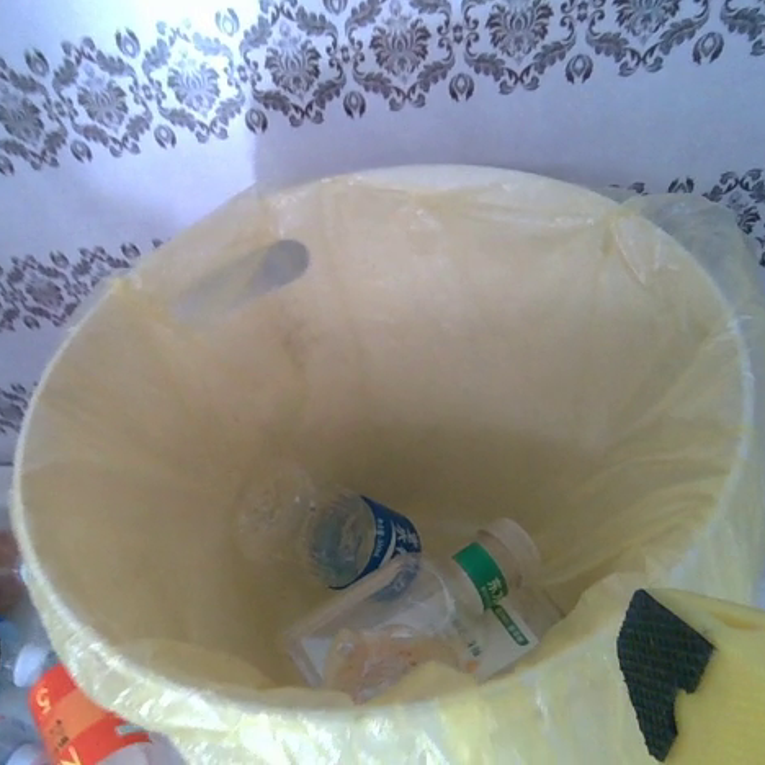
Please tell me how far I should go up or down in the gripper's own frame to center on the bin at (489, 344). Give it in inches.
Down by 2.6 inches.
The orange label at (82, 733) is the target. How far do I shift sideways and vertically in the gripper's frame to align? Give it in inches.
Left by 5.5 inches / down by 12.0 inches.
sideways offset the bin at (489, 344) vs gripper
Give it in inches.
Right by 4.1 inches.
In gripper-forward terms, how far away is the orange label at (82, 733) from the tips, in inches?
7.8 inches.
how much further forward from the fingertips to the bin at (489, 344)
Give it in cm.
26.6 centimetres.
